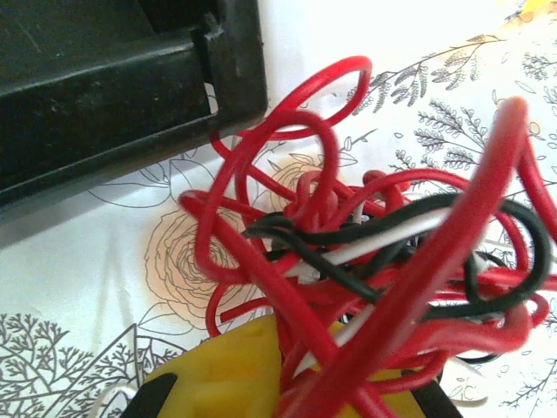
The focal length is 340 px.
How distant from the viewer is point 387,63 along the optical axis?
0.150 meters

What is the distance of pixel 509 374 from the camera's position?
13.6 centimetres

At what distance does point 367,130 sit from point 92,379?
12.9 cm

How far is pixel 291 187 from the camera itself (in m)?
0.125

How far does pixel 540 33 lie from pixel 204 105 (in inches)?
8.21

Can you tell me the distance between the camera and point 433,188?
0.473 ft

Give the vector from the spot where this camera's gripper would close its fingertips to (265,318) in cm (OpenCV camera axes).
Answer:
(-0.6, -0.6, -0.6)

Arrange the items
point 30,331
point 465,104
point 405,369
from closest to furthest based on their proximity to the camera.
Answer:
1. point 405,369
2. point 30,331
3. point 465,104

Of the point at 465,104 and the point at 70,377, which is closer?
the point at 70,377

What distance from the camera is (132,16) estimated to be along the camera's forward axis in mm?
113

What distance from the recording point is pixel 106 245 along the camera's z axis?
0.338 feet

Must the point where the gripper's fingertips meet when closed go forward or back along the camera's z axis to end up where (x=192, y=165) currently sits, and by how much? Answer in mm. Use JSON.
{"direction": "forward", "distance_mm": 22}

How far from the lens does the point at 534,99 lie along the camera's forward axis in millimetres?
176

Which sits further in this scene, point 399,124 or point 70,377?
point 399,124

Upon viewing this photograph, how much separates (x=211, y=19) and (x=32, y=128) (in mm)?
44

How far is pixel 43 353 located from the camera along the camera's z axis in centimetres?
9.3

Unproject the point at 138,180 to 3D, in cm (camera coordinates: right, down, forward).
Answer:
(-4.6, -0.9, 11.0)

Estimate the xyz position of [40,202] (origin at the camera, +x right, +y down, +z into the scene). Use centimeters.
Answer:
(-5.3, -0.2, 7.4)

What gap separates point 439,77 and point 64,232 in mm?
166

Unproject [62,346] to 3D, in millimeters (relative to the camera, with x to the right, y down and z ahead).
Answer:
(-62, 38, 94)

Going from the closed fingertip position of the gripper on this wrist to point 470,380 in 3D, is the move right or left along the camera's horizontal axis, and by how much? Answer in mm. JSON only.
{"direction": "right", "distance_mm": 72}

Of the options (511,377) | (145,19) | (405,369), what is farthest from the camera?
(511,377)

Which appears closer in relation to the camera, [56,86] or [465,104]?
[56,86]

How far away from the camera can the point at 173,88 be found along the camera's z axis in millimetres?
77

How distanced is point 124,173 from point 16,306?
51mm

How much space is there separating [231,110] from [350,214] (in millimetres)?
40

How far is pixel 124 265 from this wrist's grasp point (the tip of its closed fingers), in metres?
0.054
